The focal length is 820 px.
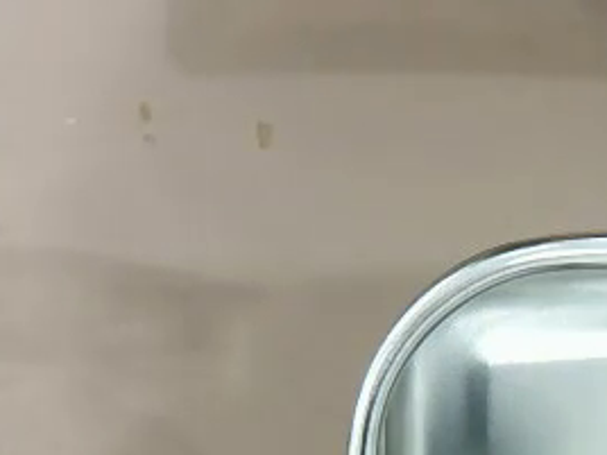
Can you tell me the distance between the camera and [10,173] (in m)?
0.390

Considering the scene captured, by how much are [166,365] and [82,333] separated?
1.72 inches

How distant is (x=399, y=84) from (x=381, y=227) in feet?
0.225

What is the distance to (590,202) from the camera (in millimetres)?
370

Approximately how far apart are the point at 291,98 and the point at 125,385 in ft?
0.507

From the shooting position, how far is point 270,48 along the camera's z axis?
38.9cm

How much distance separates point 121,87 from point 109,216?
6.3 cm

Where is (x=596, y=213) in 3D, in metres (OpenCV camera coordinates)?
(0.137, -0.009, 0.369)

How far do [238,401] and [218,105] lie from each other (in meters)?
0.139

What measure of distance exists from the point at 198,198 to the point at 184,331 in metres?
0.062

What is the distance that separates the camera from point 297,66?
387mm

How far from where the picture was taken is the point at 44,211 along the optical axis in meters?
0.386

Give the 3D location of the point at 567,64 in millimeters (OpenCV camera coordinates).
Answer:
(125, -82, 379)

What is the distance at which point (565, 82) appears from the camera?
37.8 cm

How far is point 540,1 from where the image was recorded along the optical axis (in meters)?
0.385

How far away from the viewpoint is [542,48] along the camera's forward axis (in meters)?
0.381

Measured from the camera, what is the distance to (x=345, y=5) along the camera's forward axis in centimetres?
38.9

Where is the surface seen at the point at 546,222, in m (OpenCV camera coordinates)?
(0.112, -0.004, 0.370)
